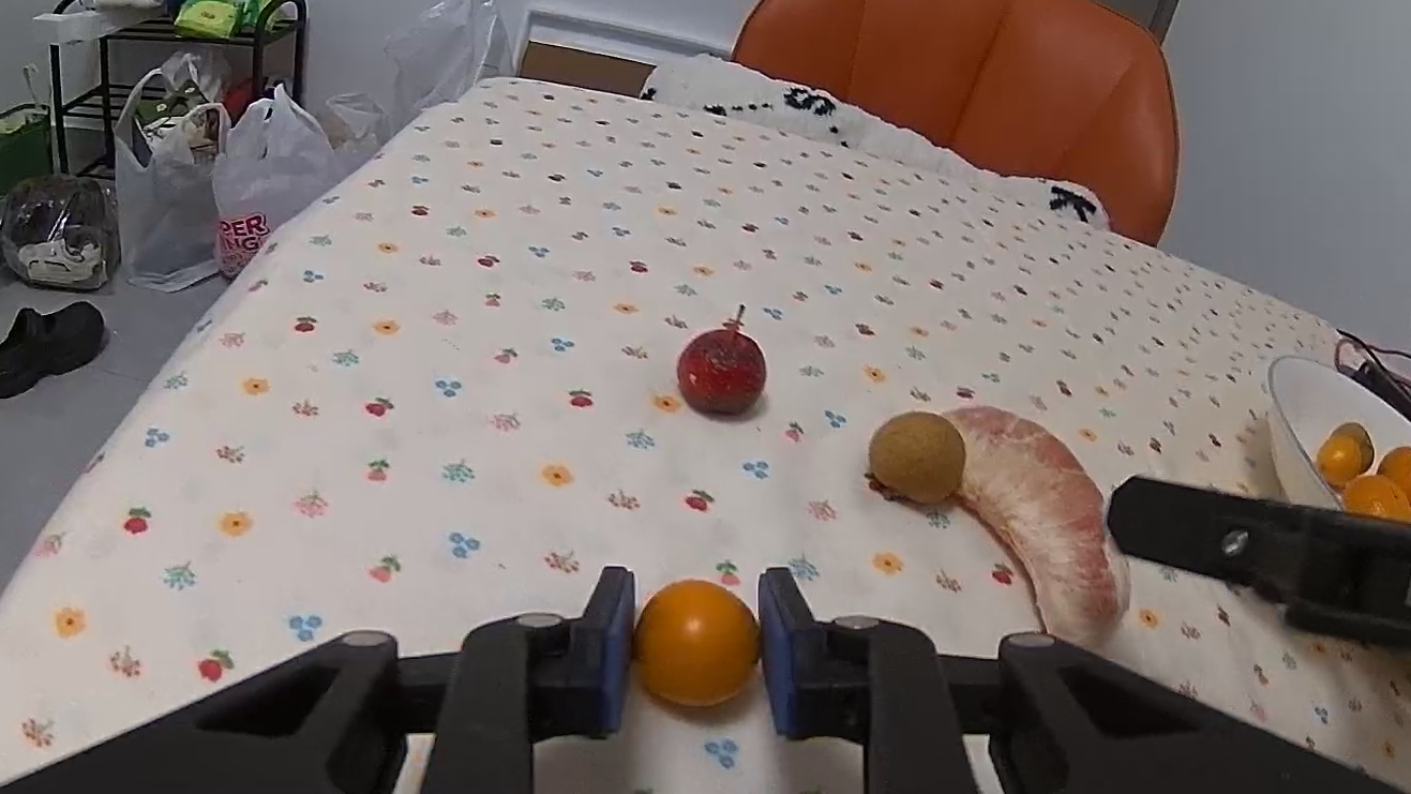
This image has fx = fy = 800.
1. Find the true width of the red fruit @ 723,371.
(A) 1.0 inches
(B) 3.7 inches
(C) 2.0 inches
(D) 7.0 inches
(A) 1.0 inches
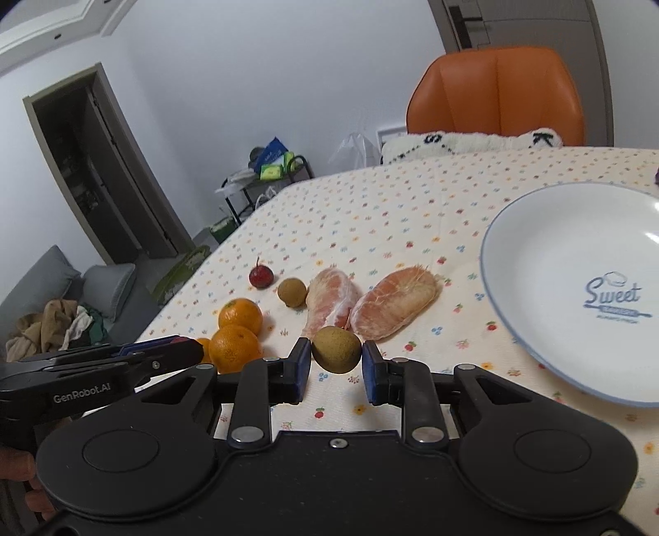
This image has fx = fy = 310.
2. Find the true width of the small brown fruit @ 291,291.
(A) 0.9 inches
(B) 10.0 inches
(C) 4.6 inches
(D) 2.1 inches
(A) 0.9 inches
